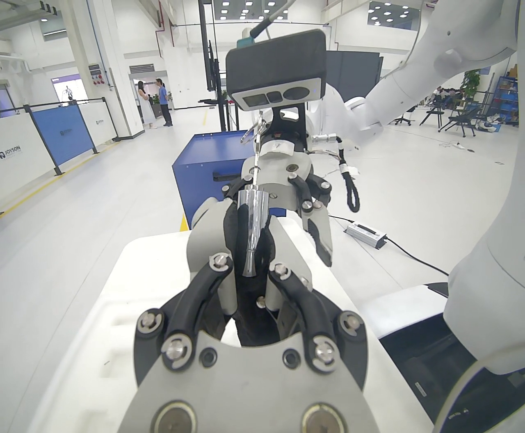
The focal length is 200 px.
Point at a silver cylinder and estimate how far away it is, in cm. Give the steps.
Location: (256, 199)
Opposite edges: (251, 276), (253, 188)
Apparent span = sqrt((253 - 251)^2 + (276 - 188)^2) = 88 px
True span ≈ 4.9 cm
Depth = focal length * true span / apparent span = 200 * 4.9 / 88 = 11.1 cm
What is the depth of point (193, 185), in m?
0.709
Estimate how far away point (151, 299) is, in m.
0.433
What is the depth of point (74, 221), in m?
2.012
